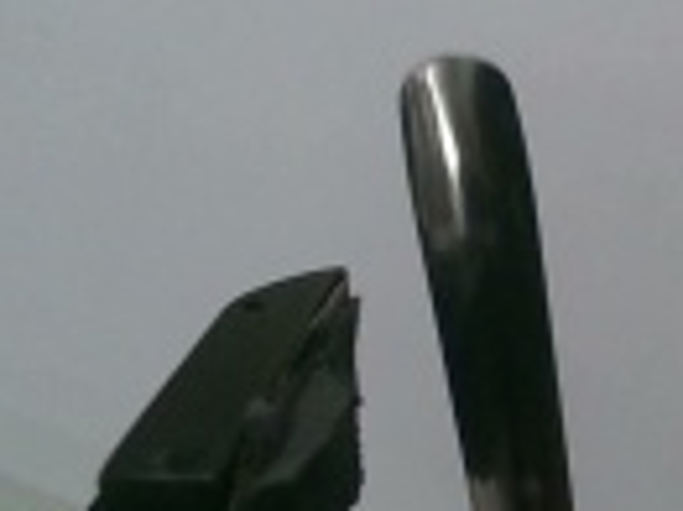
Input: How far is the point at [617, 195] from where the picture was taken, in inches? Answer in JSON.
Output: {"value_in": 9.6}
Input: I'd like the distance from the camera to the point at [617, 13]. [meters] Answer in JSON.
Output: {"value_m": 0.275}
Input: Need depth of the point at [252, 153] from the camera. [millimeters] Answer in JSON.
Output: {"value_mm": 285}
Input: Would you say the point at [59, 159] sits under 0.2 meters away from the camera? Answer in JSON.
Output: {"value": false}
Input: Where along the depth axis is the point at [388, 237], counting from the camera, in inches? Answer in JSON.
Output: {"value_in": 10.1}
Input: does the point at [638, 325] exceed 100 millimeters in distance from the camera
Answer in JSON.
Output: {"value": true}
